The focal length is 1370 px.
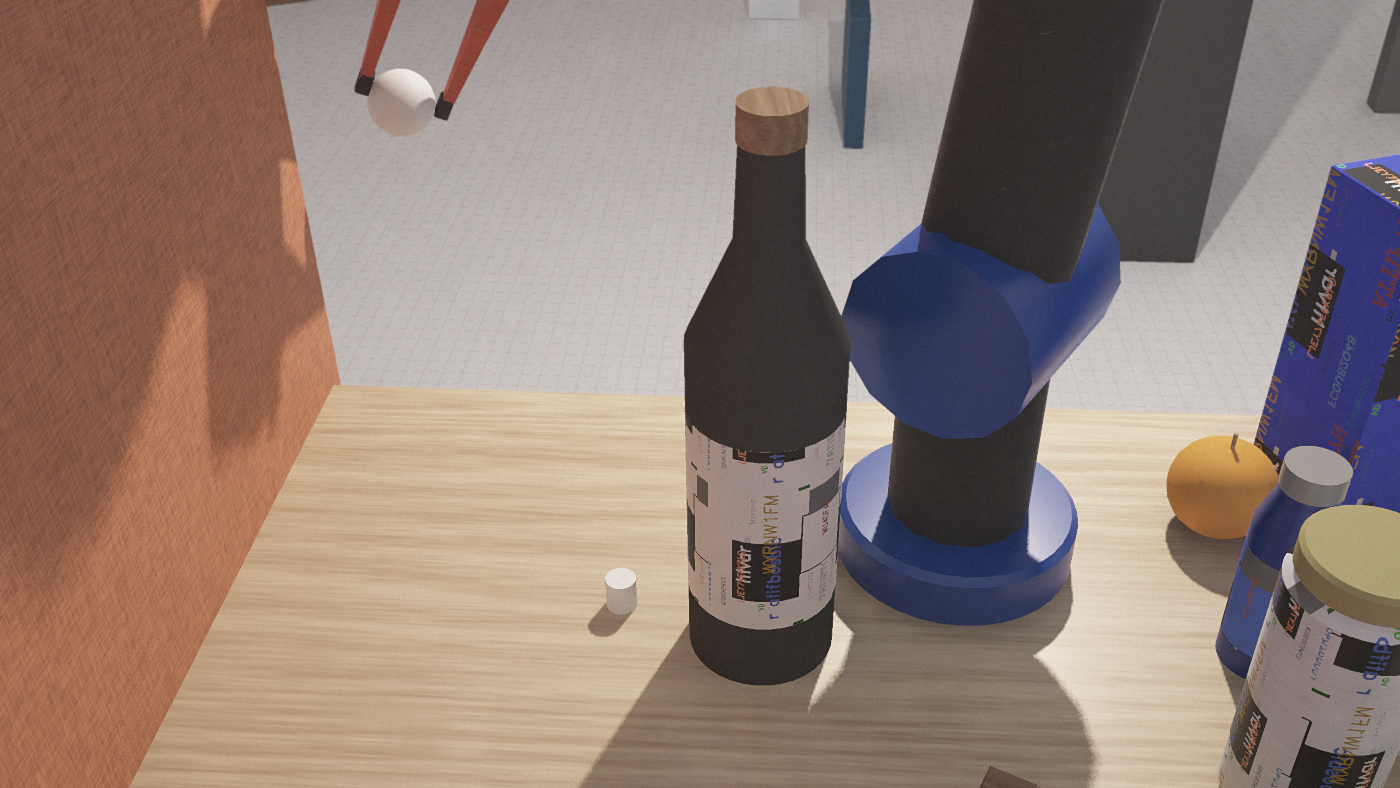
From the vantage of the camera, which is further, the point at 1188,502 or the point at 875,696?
the point at 1188,502

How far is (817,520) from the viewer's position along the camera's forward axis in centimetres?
64.5

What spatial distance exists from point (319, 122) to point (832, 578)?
8.047 ft

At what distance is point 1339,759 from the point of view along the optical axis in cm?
57.2

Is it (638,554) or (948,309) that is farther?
(638,554)

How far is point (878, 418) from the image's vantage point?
0.885 meters

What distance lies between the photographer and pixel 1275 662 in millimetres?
574

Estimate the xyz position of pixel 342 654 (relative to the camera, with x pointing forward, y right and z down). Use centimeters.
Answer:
(71.8, -18.8, 13.7)

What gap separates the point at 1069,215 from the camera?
61.3cm

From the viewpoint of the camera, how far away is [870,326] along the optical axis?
2.184 ft

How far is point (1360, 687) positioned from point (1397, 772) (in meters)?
0.135

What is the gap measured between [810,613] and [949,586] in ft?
0.269

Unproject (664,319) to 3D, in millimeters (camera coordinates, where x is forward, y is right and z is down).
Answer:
(2228, -58, -121)

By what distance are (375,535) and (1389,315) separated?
563 millimetres

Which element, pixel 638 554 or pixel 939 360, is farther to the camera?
pixel 638 554

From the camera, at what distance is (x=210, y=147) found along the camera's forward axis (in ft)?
2.348

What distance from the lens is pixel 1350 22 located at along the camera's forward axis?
10.823ft
